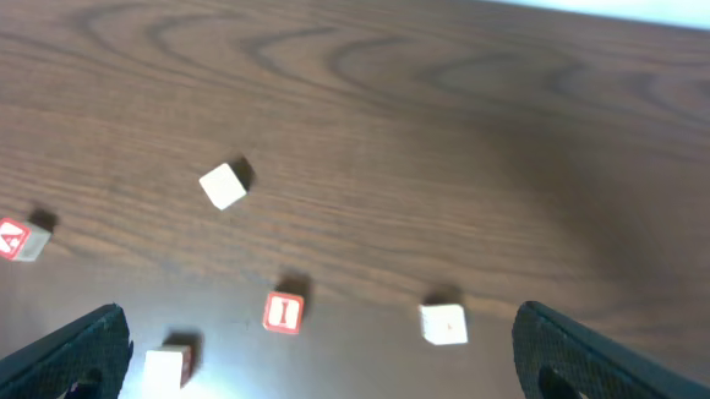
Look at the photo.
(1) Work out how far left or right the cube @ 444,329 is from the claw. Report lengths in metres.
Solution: right: 0.112 metres
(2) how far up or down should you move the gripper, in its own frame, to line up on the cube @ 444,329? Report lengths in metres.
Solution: down: 0.183 metres
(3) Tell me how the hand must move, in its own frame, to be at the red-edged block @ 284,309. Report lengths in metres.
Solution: left: 0.027 metres, down: 0.168 metres, forward: 0.200 metres
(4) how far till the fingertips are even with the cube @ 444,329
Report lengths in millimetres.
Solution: 192 millimetres
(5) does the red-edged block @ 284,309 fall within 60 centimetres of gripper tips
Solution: yes
